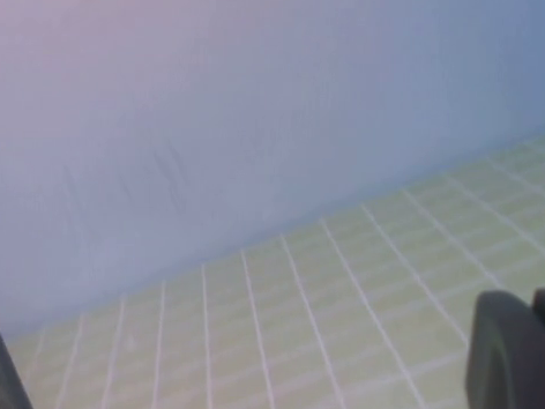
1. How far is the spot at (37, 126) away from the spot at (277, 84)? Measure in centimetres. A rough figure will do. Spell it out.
Twenty-five centimetres.
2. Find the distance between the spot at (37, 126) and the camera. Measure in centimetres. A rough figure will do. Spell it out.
Seventy-two centimetres.
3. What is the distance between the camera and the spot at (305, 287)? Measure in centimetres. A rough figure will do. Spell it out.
Sixty-four centimetres.
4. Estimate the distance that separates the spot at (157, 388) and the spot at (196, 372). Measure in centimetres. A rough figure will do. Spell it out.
Three centimetres.
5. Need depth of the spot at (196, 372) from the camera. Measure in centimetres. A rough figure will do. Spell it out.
Fifty-eight centimetres.
